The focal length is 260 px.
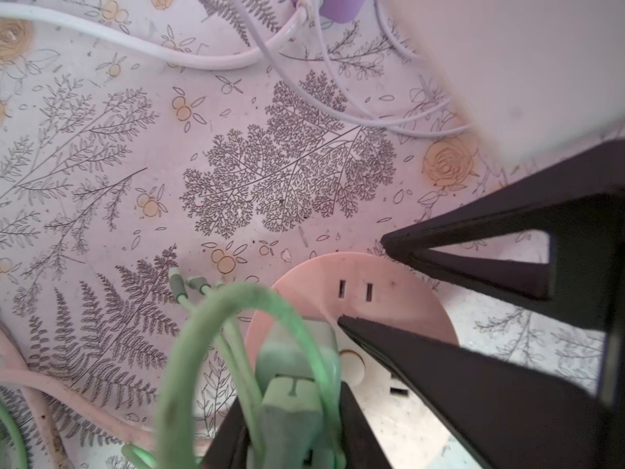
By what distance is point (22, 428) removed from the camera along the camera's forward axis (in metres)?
0.15

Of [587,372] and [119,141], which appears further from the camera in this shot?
[119,141]

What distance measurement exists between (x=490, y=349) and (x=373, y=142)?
4.94 inches

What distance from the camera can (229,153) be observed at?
0.537 ft

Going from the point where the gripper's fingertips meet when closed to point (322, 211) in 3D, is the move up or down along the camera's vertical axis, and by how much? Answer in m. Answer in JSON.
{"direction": "up", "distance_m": 0.066}

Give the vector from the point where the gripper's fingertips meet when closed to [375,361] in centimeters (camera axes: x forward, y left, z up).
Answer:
(2.4, -3.4, 0.1)

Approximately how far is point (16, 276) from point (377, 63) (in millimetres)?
263

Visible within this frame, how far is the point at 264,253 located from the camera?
15.6 cm

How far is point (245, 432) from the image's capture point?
0.220 ft

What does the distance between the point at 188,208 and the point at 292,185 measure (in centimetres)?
6.6

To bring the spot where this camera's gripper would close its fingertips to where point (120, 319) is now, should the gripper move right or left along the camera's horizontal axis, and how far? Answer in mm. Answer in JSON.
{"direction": "left", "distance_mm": 112}

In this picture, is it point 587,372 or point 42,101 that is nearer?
point 587,372

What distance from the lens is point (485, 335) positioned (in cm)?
14.6

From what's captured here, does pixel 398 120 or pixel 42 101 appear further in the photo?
pixel 42 101

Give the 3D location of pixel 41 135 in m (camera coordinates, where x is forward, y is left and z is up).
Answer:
(0.170, 0.184, 0.063)

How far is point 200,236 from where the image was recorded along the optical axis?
0.16m

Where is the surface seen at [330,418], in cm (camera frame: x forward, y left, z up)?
(7.3, -0.5, -4.9)

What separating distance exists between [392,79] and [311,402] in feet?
0.55

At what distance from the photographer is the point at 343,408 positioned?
0.08 metres

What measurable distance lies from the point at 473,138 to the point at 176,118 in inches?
7.13

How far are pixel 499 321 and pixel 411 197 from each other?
78mm

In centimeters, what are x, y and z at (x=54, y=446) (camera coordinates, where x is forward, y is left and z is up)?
(14.6, 15.8, -12.1)

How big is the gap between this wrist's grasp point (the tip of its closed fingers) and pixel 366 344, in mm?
32

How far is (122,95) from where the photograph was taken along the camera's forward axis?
6.72 inches

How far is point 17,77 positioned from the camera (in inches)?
6.89
